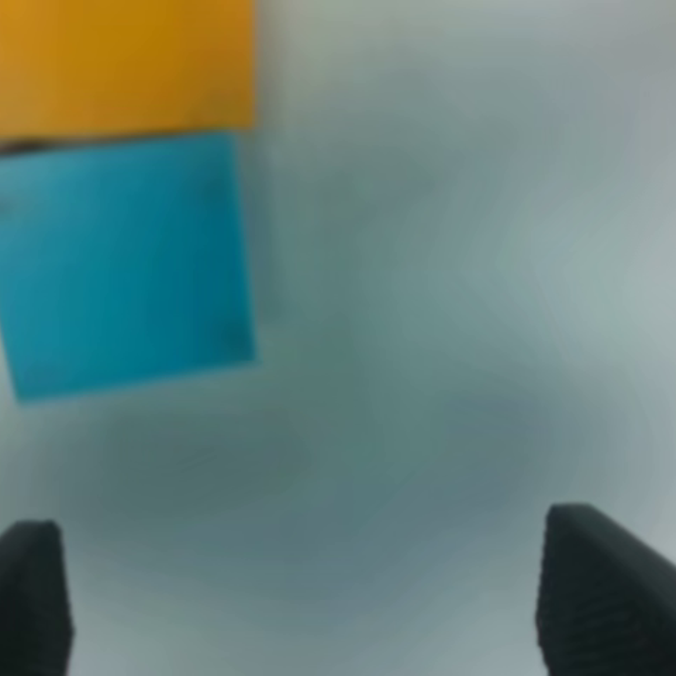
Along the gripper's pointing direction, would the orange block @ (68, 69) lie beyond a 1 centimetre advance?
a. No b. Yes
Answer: b
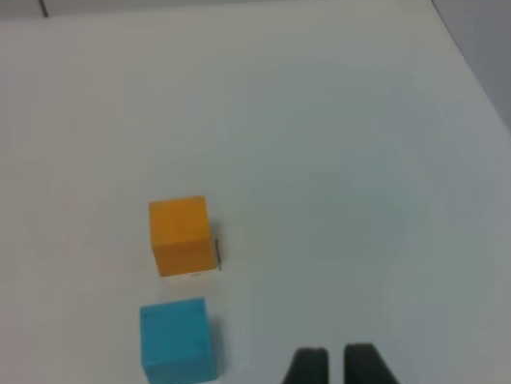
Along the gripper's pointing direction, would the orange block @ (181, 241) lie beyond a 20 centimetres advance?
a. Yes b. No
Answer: a
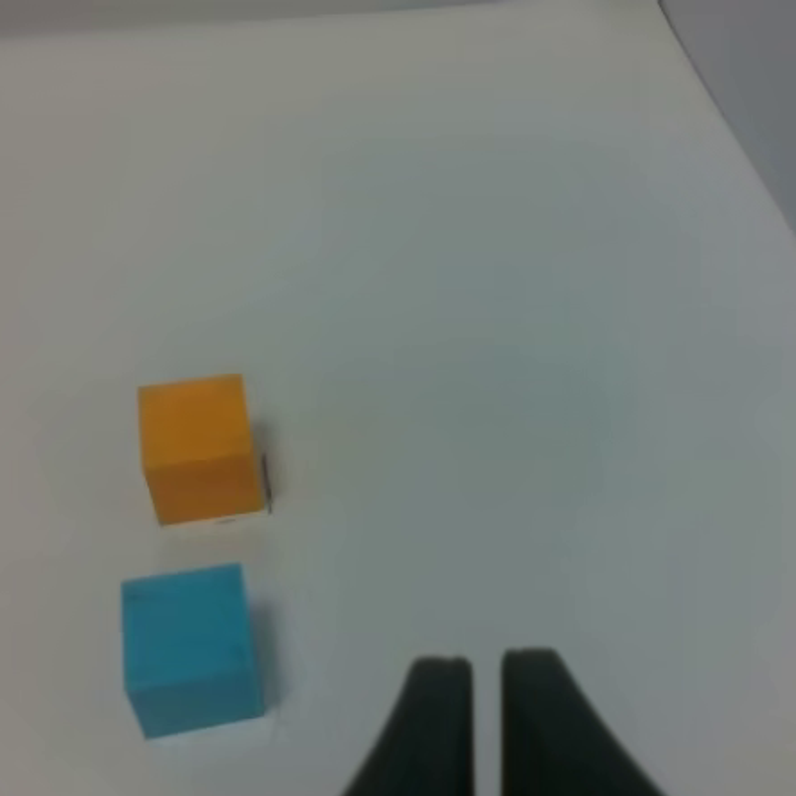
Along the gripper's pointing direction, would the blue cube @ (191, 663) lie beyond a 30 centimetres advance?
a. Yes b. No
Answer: b
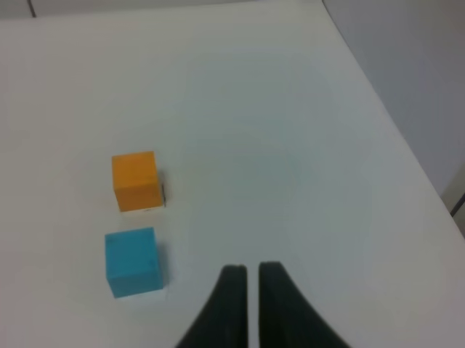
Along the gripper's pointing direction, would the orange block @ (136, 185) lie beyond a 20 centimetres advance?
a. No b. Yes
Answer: b
